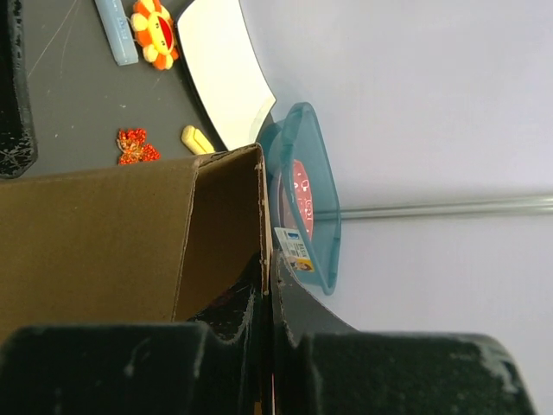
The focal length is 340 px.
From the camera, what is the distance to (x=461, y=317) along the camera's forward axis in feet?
2.001

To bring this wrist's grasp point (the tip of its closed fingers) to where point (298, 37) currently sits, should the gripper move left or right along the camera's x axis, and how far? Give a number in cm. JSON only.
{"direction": "right", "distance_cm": 4.2}

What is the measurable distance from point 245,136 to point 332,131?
0.846 ft

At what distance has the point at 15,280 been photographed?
115 millimetres

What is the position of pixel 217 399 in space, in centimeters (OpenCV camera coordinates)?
(-0.7, 2.1, 3.8)

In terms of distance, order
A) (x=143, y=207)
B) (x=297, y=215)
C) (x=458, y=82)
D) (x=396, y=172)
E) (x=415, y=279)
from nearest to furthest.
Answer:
1. (x=143, y=207)
2. (x=297, y=215)
3. (x=458, y=82)
4. (x=415, y=279)
5. (x=396, y=172)

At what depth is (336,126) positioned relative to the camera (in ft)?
2.281

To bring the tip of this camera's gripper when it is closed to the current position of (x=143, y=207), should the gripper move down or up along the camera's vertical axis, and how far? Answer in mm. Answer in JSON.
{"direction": "up", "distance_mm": 21}

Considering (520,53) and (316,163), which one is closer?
(520,53)

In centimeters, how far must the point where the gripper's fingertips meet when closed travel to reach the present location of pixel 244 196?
3.0

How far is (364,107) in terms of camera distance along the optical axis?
0.651 m

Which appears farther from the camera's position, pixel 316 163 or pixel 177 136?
pixel 316 163

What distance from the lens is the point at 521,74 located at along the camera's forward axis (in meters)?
0.552

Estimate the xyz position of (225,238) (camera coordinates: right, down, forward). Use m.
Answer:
(-0.025, 0.014, 0.166)

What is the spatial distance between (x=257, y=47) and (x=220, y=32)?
0.161 metres

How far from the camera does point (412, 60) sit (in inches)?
22.48

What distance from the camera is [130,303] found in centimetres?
10.0

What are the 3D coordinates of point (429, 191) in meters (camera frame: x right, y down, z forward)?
(0.349, -0.043, 0.770)

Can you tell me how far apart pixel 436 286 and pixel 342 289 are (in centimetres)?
18.6

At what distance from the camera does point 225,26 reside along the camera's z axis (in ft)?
1.543

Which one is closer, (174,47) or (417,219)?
(174,47)

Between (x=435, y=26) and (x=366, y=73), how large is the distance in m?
0.125

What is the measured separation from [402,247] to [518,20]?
453 millimetres

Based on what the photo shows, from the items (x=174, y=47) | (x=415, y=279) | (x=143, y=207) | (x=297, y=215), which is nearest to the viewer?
(x=143, y=207)

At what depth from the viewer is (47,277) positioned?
11.2 cm

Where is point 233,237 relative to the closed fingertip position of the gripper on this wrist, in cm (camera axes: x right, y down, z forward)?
(-1.7, -0.7, 1.5)

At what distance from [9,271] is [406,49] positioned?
0.613 m
